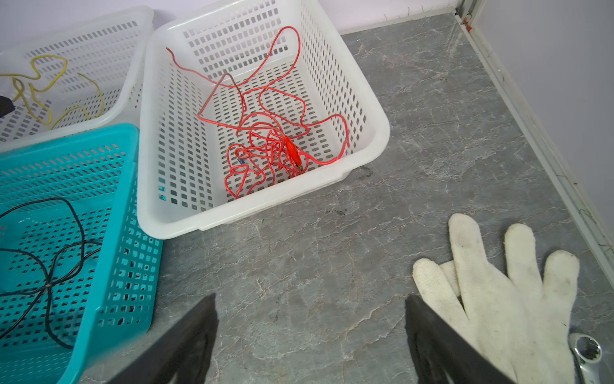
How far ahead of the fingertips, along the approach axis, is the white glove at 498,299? Looks like 78 millimeters.
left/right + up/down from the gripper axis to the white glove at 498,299 Move the gripper 188 millimeters to the right and 104 millimeters down.
